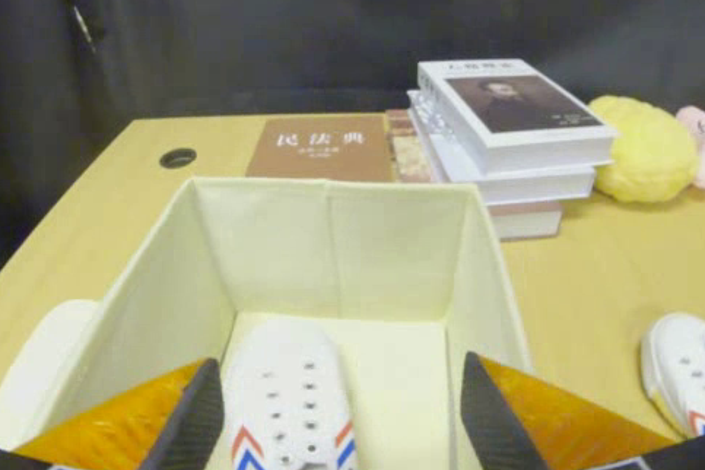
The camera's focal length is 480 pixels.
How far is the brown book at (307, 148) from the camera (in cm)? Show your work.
Real span ≈ 17.5 cm
Edge pixels: (256, 148), (388, 148)
Span in pixels = 388 - 256 = 132 px
Depth = focal length * real span / span in pixels = 480 * 17.5 / 132 = 63.6 cm
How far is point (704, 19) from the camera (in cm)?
69.0
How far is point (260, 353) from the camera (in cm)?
30.3
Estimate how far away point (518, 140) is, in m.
0.448
